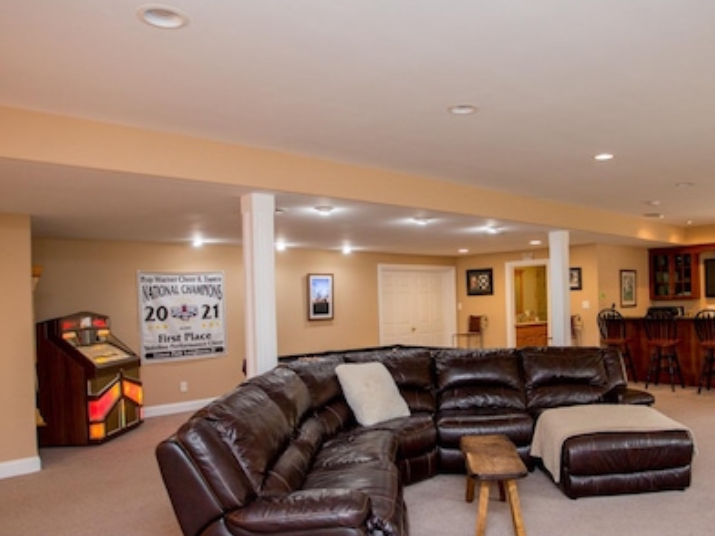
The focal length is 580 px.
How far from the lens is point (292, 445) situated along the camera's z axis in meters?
3.33

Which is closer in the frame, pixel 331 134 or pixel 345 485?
pixel 345 485

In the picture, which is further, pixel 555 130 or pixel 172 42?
pixel 555 130

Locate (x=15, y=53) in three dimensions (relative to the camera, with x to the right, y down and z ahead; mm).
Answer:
(-1443, -908, 2786)

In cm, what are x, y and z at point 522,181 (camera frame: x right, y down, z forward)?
(157, -82, 538)

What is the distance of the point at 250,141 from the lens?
4111 millimetres

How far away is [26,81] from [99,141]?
63 cm

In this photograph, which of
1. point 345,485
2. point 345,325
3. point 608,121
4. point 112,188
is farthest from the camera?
point 345,325

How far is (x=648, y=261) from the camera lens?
9.83 meters

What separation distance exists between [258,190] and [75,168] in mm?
1154

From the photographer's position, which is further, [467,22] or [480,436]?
[480,436]

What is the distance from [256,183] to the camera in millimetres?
4271

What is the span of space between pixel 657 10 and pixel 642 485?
2972mm

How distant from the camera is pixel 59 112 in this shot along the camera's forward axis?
354 cm

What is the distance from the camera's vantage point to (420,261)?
10800mm

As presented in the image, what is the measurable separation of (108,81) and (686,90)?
117 inches

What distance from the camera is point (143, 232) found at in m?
6.77

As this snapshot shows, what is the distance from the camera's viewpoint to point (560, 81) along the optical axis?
9.59ft

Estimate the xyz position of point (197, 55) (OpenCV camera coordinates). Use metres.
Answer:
(-0.68, -0.93, 2.75)

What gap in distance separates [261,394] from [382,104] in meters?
1.76

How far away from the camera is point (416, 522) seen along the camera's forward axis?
11.3 ft

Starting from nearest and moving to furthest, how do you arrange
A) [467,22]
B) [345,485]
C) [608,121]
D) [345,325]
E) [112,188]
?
[467,22], [345,485], [608,121], [112,188], [345,325]

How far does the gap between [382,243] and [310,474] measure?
222 inches
